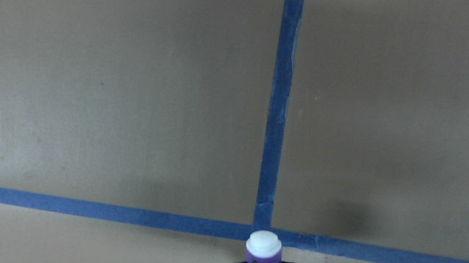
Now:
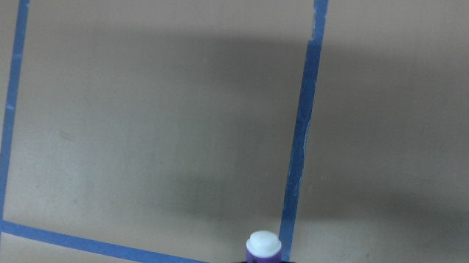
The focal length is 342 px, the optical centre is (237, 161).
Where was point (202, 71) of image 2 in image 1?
out of view
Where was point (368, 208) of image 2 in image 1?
[372, 139]
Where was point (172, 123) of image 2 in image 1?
[115, 33]
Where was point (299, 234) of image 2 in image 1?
[285, 175]
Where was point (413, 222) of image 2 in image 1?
[428, 154]
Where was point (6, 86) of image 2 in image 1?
out of view
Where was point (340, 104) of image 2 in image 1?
[338, 0]
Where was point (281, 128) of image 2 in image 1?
[260, 36]
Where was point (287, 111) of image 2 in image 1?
[268, 12]
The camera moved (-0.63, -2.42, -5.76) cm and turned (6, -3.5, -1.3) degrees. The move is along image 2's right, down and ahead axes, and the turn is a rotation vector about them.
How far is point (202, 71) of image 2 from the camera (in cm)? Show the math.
Same point in image 1: out of view, so can't triangulate
Depth ≈ 25.9 cm
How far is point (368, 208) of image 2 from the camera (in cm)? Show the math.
Same point in image 1: (372, 139)
Lens distortion: small
Corrected for the turn = (372, 139) rotated by (-6, 3.5, 1.3) degrees = (397, 178)
Disparity in y = 178 − 208 = -30 px
Pixels from centre = 178 − 161 = 17 px
Depth = (focal length × move down − pixels from centre × move ahead) ÷ disparity = (342 × (-2.42) − 17 × (-5.76)) ÷ (-30) = (-827.64 − (-97.92)) ÷ (-30) = -729.72 ÷ (-30) = 24.3 cm
